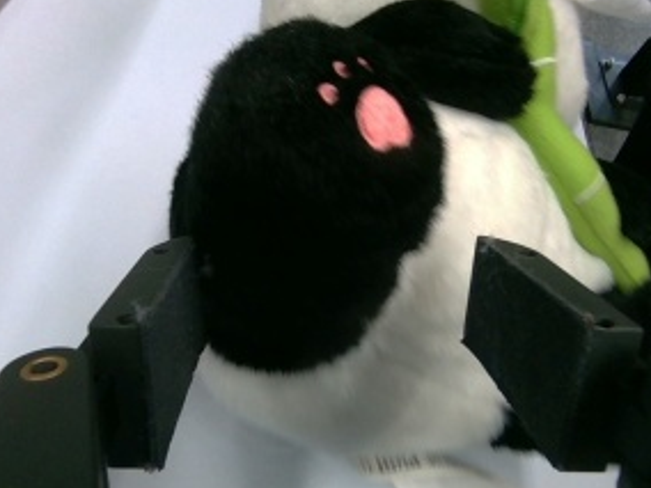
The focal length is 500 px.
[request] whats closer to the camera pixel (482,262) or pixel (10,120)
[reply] pixel (482,262)
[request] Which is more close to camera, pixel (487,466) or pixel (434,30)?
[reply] pixel (434,30)
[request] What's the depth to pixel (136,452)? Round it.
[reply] 0.07 m
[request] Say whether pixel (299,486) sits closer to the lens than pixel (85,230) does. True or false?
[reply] true
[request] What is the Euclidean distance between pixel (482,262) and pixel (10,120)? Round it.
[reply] 0.25 m
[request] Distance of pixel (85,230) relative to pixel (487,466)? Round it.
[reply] 0.20 m
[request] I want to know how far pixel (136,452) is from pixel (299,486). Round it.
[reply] 0.13 m
